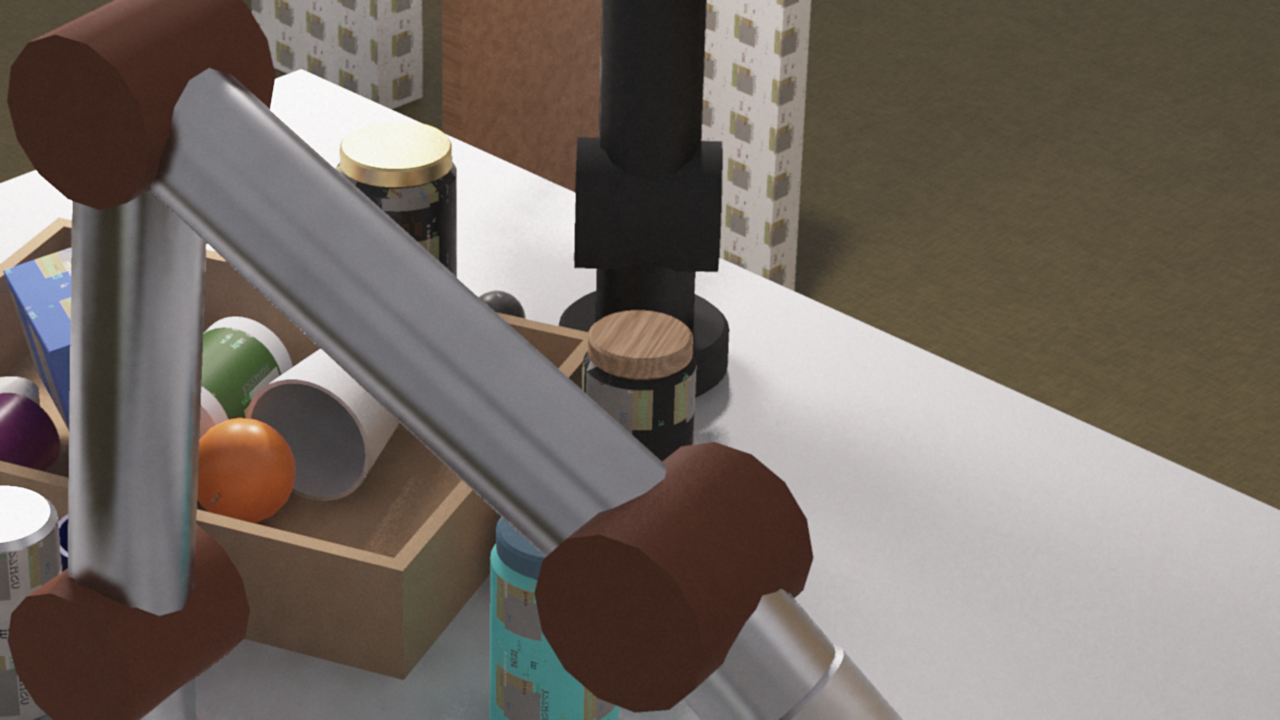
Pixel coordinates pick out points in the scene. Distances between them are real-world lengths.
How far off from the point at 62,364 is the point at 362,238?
511 mm

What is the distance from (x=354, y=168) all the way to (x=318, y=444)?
0.633 feet

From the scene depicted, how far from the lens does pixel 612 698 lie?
54.64 inches

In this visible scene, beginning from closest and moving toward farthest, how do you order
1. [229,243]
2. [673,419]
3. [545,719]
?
[229,243] < [545,719] < [673,419]

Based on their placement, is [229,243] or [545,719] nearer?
[229,243]

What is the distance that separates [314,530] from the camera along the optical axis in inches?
78.45

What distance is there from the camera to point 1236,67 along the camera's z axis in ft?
15.21

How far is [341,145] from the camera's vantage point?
7.043 ft

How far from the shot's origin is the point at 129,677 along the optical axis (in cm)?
162.5

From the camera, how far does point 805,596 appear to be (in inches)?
76.73

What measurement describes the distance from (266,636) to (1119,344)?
2184 millimetres

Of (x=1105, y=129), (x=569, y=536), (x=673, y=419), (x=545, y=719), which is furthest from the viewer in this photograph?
(x=1105, y=129)

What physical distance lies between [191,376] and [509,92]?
7.140ft

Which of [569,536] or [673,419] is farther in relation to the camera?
[673,419]

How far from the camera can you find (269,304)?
214.6 cm

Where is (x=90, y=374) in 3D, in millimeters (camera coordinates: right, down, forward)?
(-266, 7, 1568)

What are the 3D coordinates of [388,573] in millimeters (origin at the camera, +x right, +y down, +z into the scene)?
(-142, 121, 1830)

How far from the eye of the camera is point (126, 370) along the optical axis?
156.0 cm

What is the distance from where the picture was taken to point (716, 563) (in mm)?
1360

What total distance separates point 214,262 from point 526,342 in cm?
75.1

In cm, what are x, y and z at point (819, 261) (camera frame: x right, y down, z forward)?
(22.6, -12.4, 407.8)

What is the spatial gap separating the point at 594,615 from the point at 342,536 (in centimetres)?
63.6

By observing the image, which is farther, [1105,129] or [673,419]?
[1105,129]
